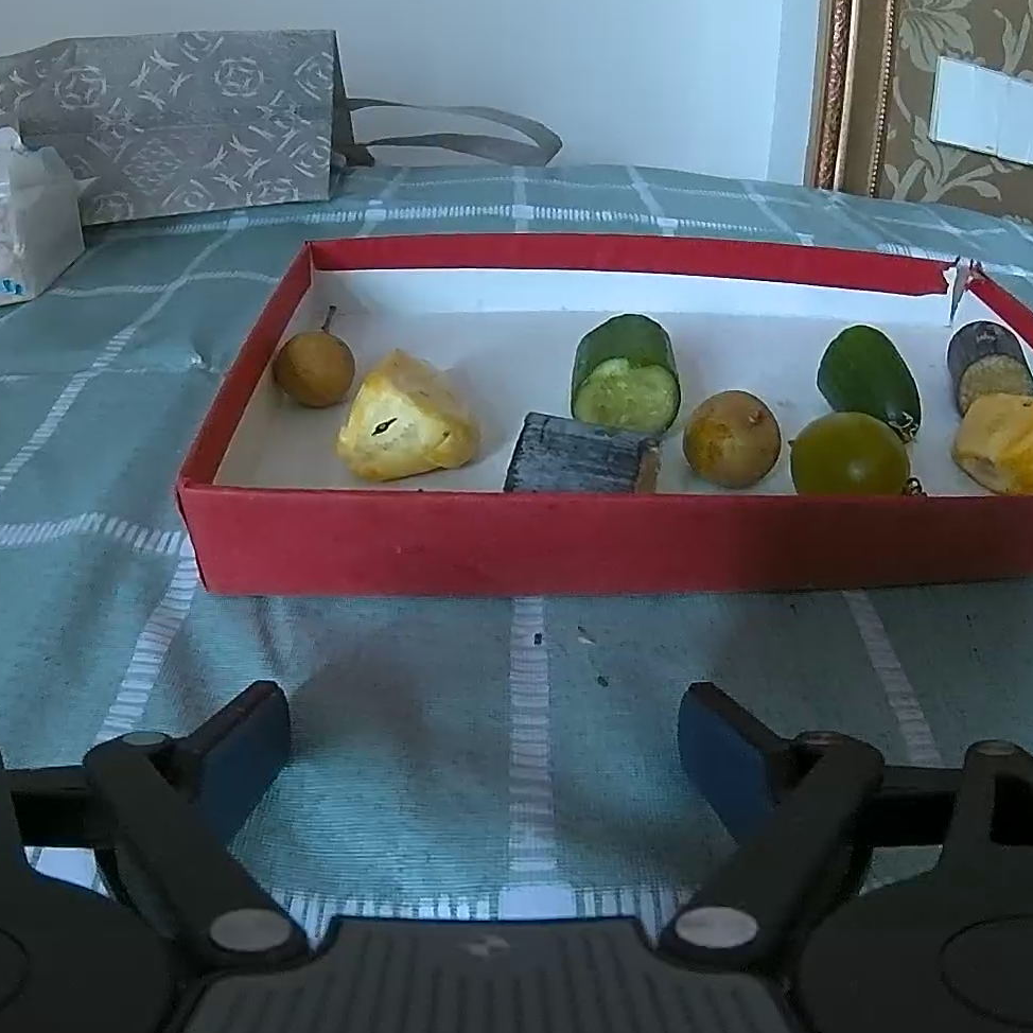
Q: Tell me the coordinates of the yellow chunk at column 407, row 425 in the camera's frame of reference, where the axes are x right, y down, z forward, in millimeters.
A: (-22, -22, 215)
